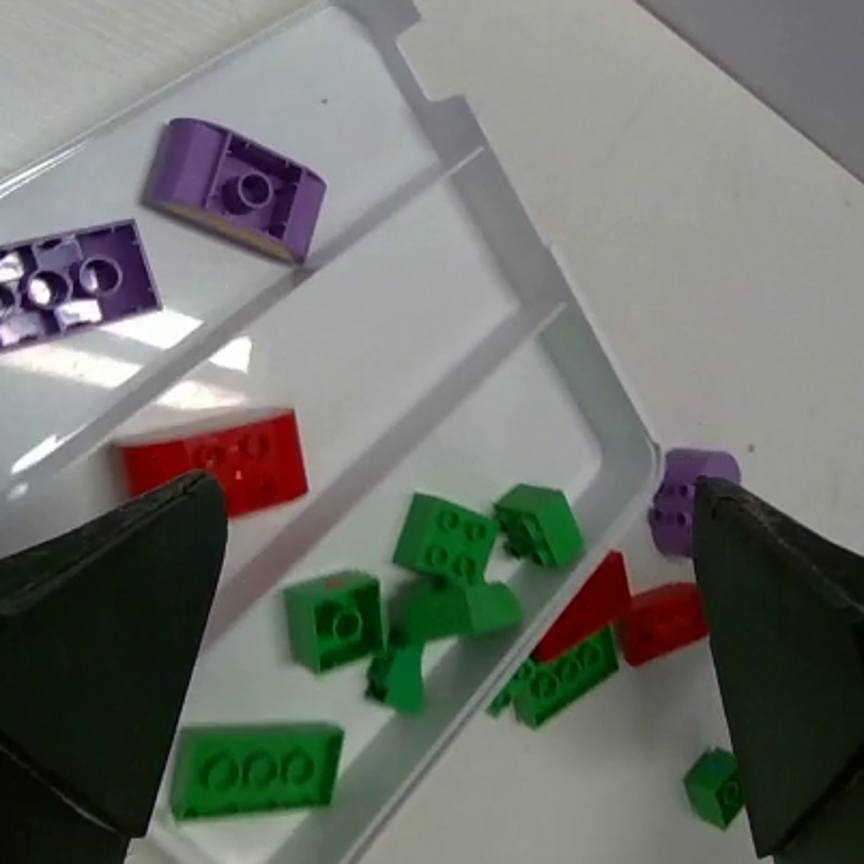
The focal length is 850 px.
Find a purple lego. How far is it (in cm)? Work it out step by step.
Location: (216, 177)
Opposite edges: (157, 154), (316, 220)
Size in the image = sqrt((316 - 157)**2 + (220 - 154)**2) = 172 px
Actual size ~ 6.0 cm
Distance = focal length * actual size / size in the image = 850 * 6.0 / 172 = 29.7 cm
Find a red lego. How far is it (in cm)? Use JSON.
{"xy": [602, 600], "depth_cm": 43.2}
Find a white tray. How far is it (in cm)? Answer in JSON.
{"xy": [430, 349], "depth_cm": 38.0}
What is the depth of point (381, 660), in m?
0.360
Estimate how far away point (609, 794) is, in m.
0.472
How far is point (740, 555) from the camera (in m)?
0.120
